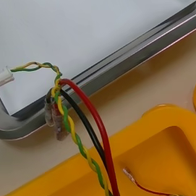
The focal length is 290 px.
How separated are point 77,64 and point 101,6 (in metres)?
0.059

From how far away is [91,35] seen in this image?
0.275 meters

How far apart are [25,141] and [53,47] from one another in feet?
0.336

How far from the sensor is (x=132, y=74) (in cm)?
27.5

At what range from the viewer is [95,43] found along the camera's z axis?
0.275m

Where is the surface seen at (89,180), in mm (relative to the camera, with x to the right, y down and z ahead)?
(-9, 84, 293)

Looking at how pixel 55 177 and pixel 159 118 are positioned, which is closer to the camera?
pixel 159 118

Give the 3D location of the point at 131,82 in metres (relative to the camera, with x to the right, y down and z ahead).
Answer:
(0.032, -0.015, 0.276)

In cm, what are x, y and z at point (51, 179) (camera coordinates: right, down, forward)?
(-3.7, 6.5, 23.1)

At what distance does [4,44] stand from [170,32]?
16.3 centimetres

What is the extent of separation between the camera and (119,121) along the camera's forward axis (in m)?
0.282

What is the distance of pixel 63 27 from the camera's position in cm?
28.0

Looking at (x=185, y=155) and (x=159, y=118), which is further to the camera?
(x=185, y=155)

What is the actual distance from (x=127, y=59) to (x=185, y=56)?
0.060 meters

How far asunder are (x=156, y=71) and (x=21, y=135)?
0.460 feet

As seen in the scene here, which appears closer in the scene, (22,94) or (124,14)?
(124,14)

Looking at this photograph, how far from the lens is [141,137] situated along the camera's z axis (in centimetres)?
21.3

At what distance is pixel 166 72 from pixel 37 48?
12.8 cm

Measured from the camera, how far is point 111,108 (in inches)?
11.12

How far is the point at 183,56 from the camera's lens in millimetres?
264

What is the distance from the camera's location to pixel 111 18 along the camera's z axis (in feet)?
0.887

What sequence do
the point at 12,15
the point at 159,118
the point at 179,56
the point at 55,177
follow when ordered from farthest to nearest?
the point at 12,15, the point at 179,56, the point at 55,177, the point at 159,118

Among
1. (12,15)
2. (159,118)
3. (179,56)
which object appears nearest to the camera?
(159,118)
